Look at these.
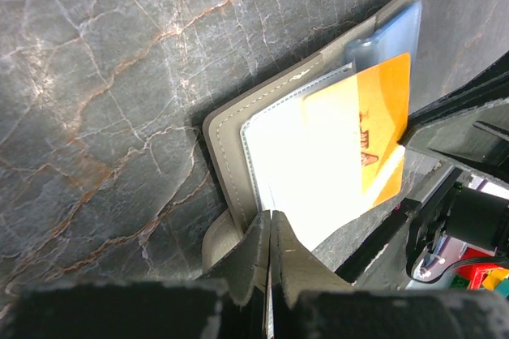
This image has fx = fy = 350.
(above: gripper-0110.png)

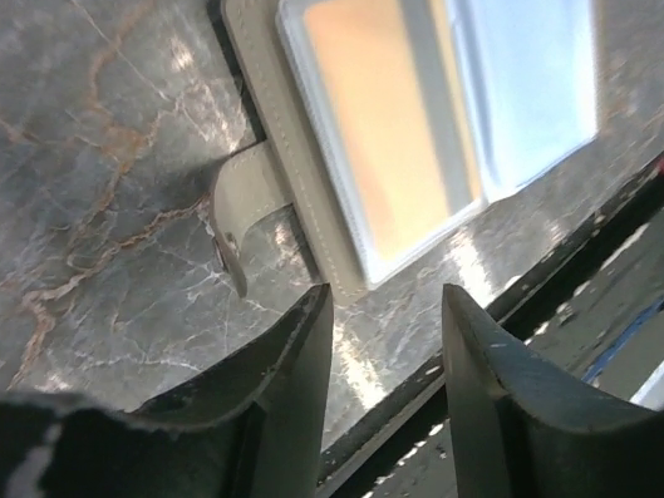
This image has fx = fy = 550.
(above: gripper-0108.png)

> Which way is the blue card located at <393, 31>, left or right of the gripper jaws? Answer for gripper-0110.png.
right
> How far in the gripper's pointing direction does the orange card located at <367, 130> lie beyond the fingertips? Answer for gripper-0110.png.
0.038 metres
